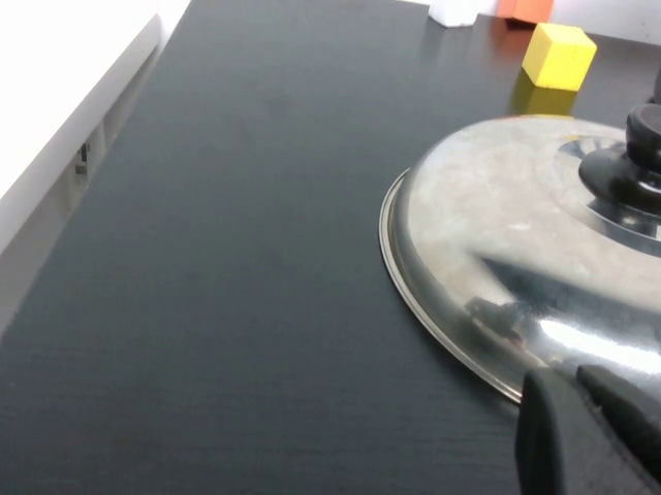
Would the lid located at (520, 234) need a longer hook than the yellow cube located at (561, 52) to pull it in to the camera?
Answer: no
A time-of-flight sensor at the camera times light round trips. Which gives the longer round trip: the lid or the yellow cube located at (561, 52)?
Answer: the yellow cube
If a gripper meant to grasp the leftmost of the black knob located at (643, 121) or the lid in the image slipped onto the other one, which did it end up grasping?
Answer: the black knob
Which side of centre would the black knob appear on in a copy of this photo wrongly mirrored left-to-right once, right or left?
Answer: left
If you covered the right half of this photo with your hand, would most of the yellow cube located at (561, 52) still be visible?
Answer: no
